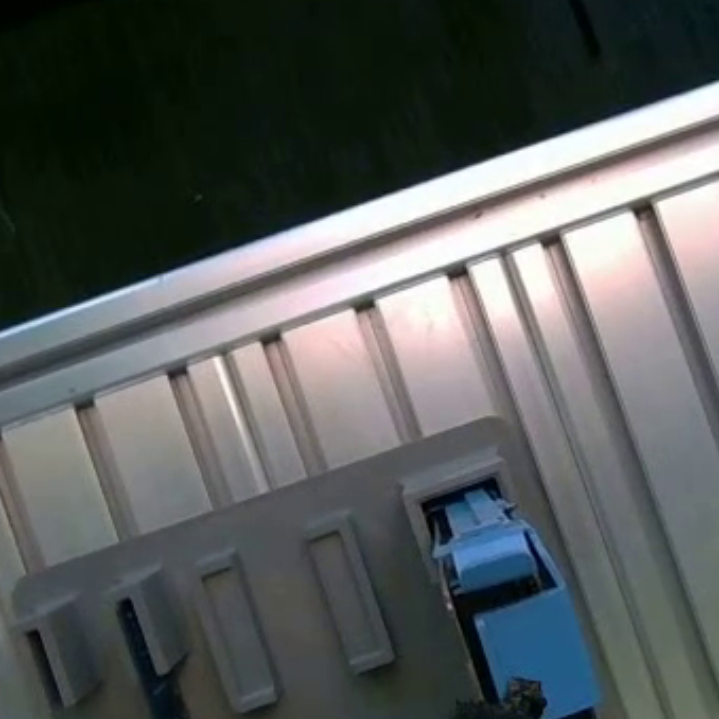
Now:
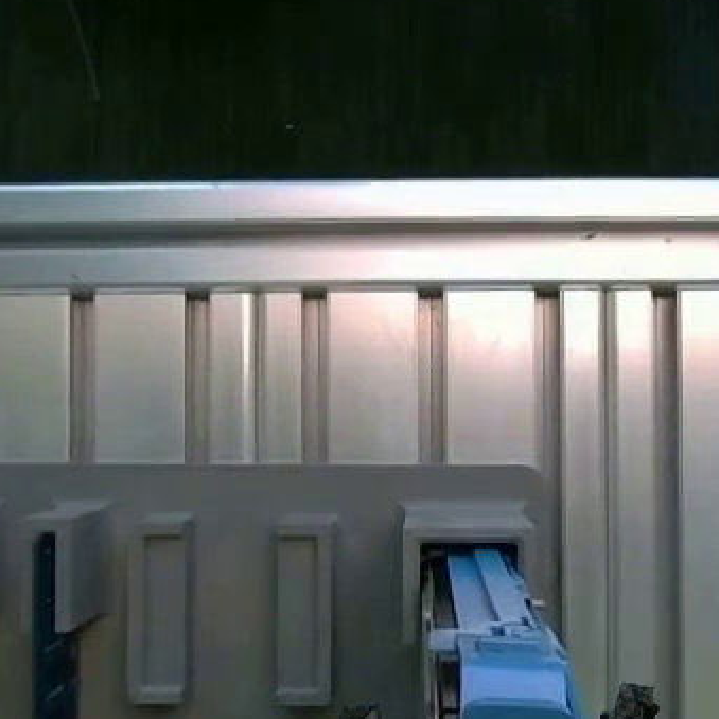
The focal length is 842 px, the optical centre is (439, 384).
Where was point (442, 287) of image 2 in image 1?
[371, 297]
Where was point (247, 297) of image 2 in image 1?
[217, 360]
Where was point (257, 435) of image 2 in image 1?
[264, 467]
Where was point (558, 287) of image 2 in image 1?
[465, 265]
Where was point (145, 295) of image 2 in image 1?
[134, 386]
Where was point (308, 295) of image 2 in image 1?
[266, 341]
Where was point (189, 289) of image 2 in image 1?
[168, 369]
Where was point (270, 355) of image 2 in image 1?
[252, 399]
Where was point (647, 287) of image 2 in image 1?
[536, 240]
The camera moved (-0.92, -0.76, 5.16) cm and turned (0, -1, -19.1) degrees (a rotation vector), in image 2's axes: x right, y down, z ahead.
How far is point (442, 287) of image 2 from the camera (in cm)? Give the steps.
Match in image 1: (371, 297)
Lens distortion: small
Without the rotation = (371, 297) rotated by (0, 1, 19.1) degrees = (418, 282)
Shift in x = 418 − 442 = -24 px
Pixels from centre = 418 − 439 = -21 px
Depth = (focal length × move right − pixels from centre × move ahead) ÷ shift = (842 × (-0.92) − (-21) × 5.16) ÷ (-24) = (-774.64 − (-108.36)) ÷ (-24) = -666.28 ÷ (-24) = 27.8 cm
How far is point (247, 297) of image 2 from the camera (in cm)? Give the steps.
Match in image 1: (217, 360)
Lens distortion: small
Without the rotation = (217, 360) rotated by (0, 1, 19.1) degrees = (252, 292)
Shift in x = 252 − 247 = 5 px, too small to triangulate
Depth ≈ 28.6 cm
